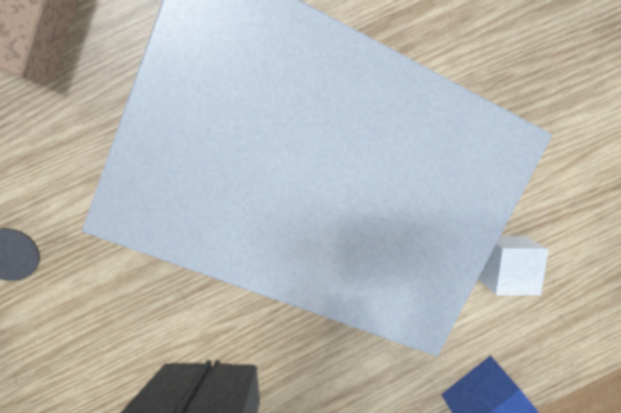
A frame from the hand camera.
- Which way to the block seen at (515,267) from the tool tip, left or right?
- Confirmed: right.
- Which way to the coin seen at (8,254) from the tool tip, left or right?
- Confirmed: left.
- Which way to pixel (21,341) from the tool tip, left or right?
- Confirmed: left.
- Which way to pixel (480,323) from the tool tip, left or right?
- Confirmed: right.
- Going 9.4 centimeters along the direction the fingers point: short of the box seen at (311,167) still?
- Yep.
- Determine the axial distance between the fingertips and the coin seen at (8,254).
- Close to 13.9 centimeters.
